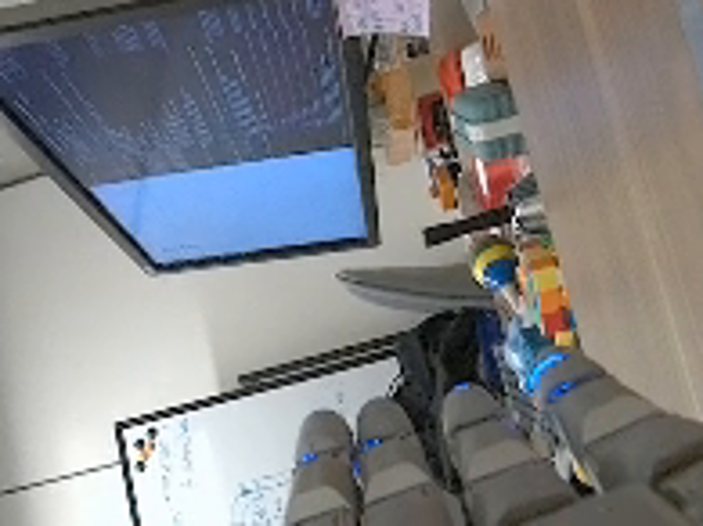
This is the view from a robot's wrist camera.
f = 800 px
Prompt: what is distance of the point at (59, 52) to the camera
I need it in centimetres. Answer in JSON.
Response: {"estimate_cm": 69.2}

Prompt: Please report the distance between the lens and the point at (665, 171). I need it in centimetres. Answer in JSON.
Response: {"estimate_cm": 32.1}

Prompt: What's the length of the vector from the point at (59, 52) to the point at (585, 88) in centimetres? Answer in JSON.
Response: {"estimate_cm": 48.1}

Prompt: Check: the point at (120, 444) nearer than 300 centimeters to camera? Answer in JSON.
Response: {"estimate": true}

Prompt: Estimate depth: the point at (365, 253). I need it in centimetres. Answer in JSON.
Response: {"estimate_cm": 230.2}

